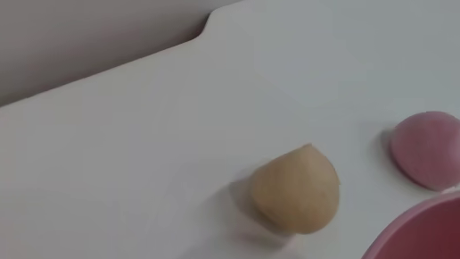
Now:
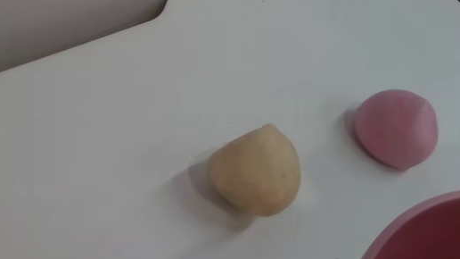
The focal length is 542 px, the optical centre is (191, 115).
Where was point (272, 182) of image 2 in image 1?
[312, 201]
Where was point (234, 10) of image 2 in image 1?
[272, 30]
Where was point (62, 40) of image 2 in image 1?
[109, 59]
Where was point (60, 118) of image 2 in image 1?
[108, 134]
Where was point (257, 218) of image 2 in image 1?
[296, 235]
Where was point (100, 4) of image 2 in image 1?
[145, 24]
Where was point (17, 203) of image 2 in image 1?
[70, 214]
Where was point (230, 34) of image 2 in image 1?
[268, 54]
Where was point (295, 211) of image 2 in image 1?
[333, 229]
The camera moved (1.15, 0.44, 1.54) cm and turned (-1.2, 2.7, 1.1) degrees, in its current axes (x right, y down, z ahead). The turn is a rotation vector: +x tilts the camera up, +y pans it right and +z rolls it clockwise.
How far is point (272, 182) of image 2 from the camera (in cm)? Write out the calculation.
Match in image 1: (312, 201)
Lens distortion: small
With the camera's turn undone = (312, 201) rotated by (1.2, -2.7, -1.1) degrees = (287, 187)
Disparity in x = 287 - 272 = 15 px
Pixels from centre = 287 - 191 = 96 px
Depth = (focal length * move right - pixels from centre * move ahead) / disparity = (542 * 1.15 - 96 * 1.54) / 15 = (623.3 - 147.84) / 15 = 475.46 / 15 = 31.7 cm
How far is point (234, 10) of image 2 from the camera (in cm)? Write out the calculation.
Match in image 1: (272, 30)
Lens distortion: small
With the camera's turn undone = (272, 30) rotated by (1.2, -2.7, -1.1) degrees = (245, 18)
Disparity in x = 245 - 234 = 11 px
Pixels from centre = 245 - 191 = 54 px
Depth = (focal length * move right - pixels from centre * move ahead) / disparity = (542 * 1.15 - 54 * 1.54) / 11 = (623.3 - 83.16) / 11 = 540.14 / 11 = 49.1 cm
